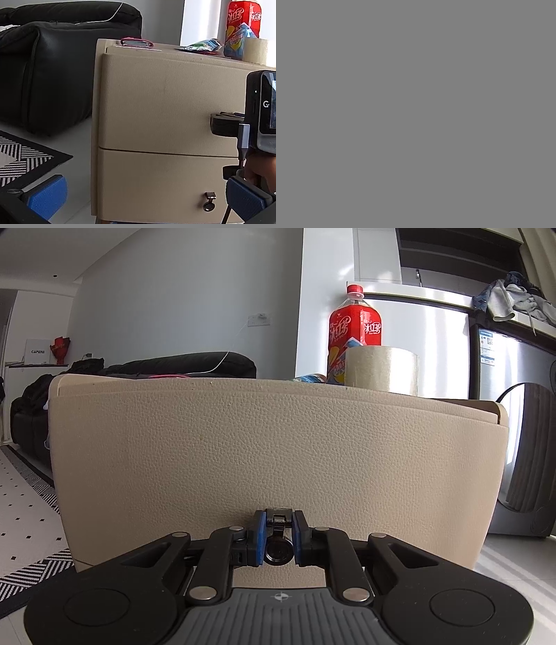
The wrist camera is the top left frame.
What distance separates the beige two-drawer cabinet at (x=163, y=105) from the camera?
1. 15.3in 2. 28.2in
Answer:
1. 15.3in
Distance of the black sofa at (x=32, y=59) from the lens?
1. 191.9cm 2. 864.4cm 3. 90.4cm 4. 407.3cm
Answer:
3. 90.4cm
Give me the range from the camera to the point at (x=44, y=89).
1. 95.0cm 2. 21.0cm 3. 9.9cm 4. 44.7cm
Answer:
1. 95.0cm
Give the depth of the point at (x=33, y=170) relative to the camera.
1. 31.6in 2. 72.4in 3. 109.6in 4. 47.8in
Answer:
1. 31.6in
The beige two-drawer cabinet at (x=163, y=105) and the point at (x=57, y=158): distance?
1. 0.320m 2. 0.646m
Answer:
2. 0.646m
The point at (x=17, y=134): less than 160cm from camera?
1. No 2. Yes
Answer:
2. Yes
